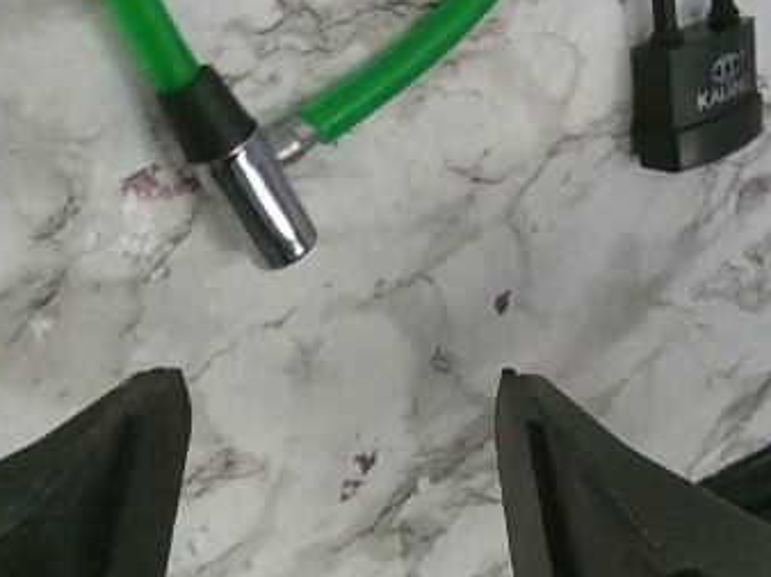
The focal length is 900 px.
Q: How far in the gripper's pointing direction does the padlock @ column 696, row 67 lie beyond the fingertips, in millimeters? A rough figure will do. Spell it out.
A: one hundred ninety-two millimetres
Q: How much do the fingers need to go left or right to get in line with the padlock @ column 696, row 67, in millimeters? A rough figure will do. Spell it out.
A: one hundred twenty-four millimetres right
